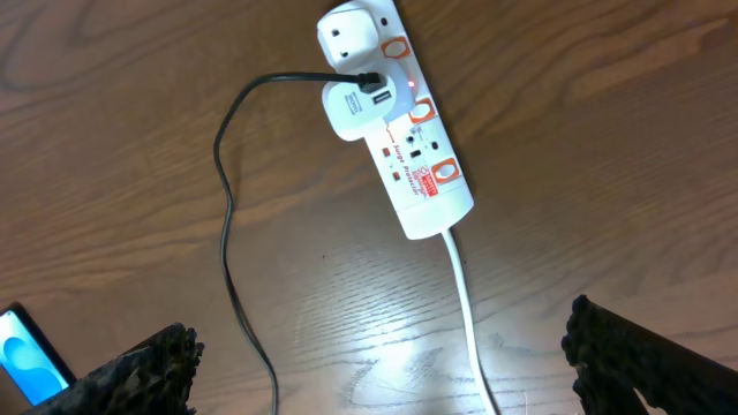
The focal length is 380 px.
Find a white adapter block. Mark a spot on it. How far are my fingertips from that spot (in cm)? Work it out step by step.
Where the fingertips would meet: at (364, 343), depth ≈ 9.5 cm
White adapter block: at (362, 35), depth ≈ 30.1 cm
Forward = object depth - fingertip depth = 30.1 - 9.5 = 20.6 cm
Right of the fingertips ≈ -0.2 cm
Down from the fingertips ≈ -17.2 cm
Straight-line distance = √(forward² + right² + down²) = √(20.6² + (-0.2)² + (-17.2)²) = 26.8 cm
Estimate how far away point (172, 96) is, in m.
0.37
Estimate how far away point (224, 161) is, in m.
0.38
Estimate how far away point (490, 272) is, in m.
0.35
